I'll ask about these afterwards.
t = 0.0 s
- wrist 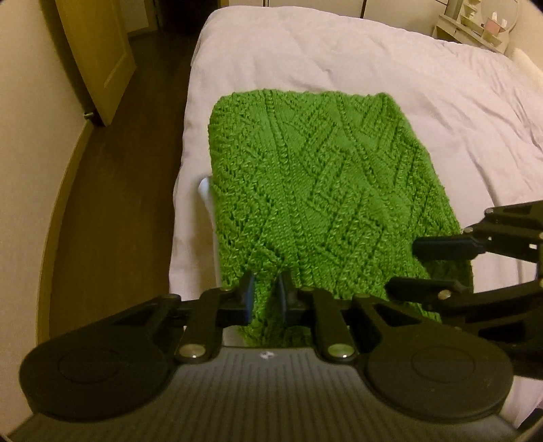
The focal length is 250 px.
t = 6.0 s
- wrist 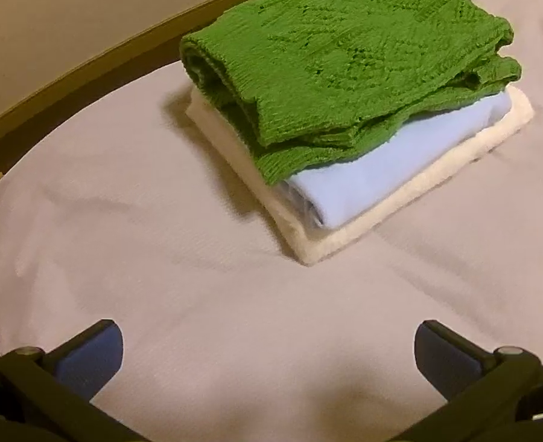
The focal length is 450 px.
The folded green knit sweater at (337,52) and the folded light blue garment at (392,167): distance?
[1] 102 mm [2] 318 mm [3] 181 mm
[1] 102 mm
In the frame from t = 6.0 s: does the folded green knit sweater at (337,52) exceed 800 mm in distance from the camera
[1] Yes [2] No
[2] No
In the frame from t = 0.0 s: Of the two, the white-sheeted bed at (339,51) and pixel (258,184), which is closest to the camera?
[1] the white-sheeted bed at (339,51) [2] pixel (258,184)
[2] pixel (258,184)
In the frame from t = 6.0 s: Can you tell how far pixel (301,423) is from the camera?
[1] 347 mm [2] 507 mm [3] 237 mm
[1] 347 mm
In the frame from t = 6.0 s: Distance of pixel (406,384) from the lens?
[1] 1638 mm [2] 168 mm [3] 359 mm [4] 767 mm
[3] 359 mm
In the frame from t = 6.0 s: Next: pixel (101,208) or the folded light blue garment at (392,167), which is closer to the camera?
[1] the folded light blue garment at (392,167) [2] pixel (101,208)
[1] the folded light blue garment at (392,167)
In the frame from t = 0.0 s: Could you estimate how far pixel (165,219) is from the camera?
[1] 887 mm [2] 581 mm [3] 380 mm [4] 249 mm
[1] 887 mm
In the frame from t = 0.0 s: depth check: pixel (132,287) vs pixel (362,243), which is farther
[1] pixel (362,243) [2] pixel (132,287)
[2] pixel (132,287)
